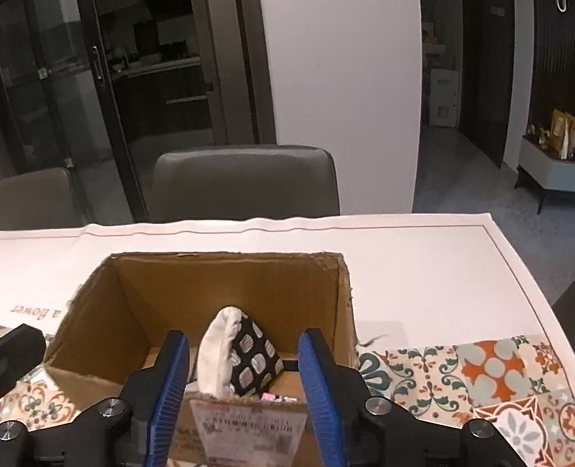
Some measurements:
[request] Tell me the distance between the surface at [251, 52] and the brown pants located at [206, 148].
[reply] Not in this picture
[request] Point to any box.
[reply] [215, 310]
